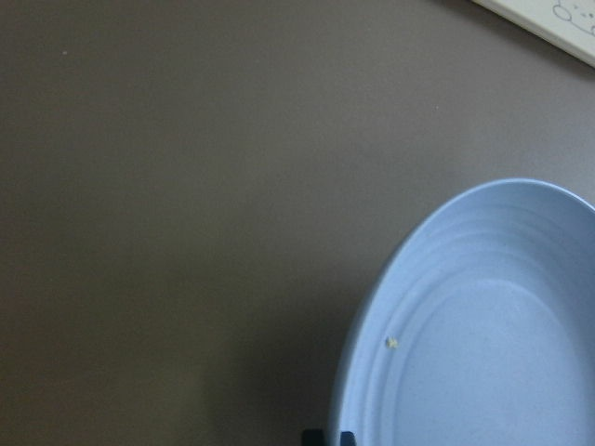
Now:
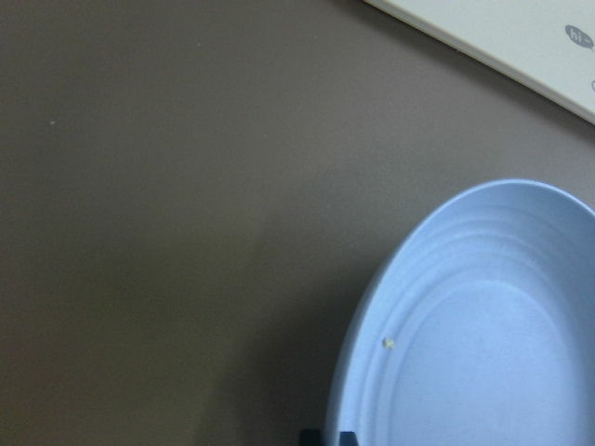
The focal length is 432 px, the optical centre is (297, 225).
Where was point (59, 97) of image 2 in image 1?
[67, 26]
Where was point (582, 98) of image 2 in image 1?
[544, 20]
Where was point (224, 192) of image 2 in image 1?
[224, 110]
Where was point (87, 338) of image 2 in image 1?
[117, 236]
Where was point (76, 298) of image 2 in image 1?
[103, 203]
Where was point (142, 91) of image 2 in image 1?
[142, 19]
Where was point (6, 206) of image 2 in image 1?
[32, 125]
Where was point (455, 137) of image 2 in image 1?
[428, 57]
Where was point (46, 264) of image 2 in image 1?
[73, 174]
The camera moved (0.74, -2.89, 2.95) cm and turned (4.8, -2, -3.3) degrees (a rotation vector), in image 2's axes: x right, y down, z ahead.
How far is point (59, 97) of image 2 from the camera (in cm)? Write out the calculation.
Match in image 1: (67, 26)
Lens distortion: small
Without the rotation = (67, 26) rotated by (-4.8, 2, 3.3) degrees = (104, 60)
Disparity in x = 104 - 59 = 45 px
Pixels from centre = 104 - 297 = -193 px
Depth = (focal length * move right - pixels from centre * move ahead) / disparity = (432 * 0.74 - (-193) * 2.95) / 45 = (319.68 - (-569.35)) / 45 = 889.03 / 45 = 19.8 cm
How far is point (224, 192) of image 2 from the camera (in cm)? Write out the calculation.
Match in image 1: (224, 110)
Lens distortion: small
Without the rotation = (224, 110) rotated by (-4.8, 2, 3.3) degrees = (246, 145)
Disparity in y = 145 - 192 = -47 px
Pixels from centre = 145 - 225 = -80 px
Depth = (focal length * move down - pixels from centre * move ahead) / disparity = (432 * (-2.89) - (-80) * 2.95) / (-47) = (-1248.48 - (-236)) / (-47) = -1012.48 / (-47) = 21.5 cm
